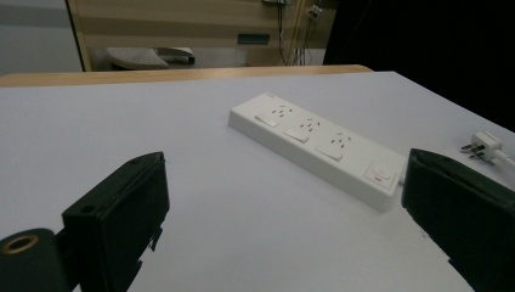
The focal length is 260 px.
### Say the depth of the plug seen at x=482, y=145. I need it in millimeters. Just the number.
381

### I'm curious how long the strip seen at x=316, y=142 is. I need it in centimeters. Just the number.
21.2

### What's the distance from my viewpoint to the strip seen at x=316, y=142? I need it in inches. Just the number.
12.3

